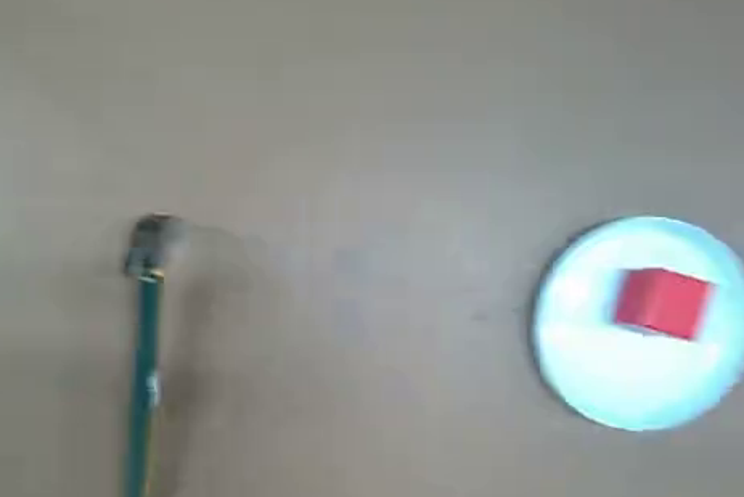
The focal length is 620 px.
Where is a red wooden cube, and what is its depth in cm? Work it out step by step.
Location: (664, 298)
Edge pixels: (655, 332), (670, 271)
Apparent size = √((670 - 655)² + (332 - 271)²) = 63 px
Physical size ≈ 5.1 cm
Depth = focal length × physical size / apparent size = 620 × 5.1 / 63 = 50.2 cm
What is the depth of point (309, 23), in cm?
52.6
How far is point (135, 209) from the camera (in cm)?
54.3
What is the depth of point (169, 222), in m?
0.543
